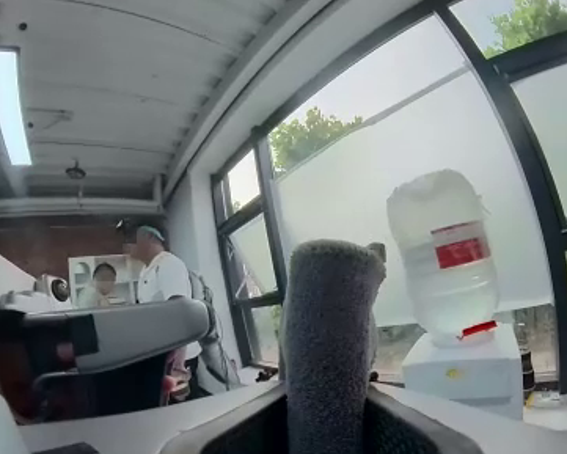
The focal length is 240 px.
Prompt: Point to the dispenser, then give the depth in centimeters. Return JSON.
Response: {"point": [465, 368], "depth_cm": 39.0}

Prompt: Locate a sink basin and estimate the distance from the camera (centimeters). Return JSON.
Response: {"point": null, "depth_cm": null}

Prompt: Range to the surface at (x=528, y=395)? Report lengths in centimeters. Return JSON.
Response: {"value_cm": 49.1}

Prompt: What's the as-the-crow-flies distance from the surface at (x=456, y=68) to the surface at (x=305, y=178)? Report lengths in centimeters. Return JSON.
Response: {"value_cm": 117.2}

